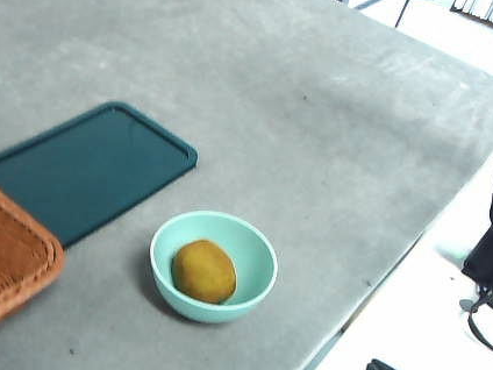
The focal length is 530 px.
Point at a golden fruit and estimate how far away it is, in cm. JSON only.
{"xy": [204, 270], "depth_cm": 49.9}
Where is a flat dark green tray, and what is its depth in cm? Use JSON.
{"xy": [87, 168], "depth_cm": 63.3}
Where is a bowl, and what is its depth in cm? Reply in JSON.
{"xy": [238, 275], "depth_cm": 54.5}
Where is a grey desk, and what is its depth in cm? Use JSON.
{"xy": [279, 109], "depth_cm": 77.8}
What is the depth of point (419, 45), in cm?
97.7
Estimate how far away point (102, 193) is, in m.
0.608
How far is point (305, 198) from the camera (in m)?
0.651
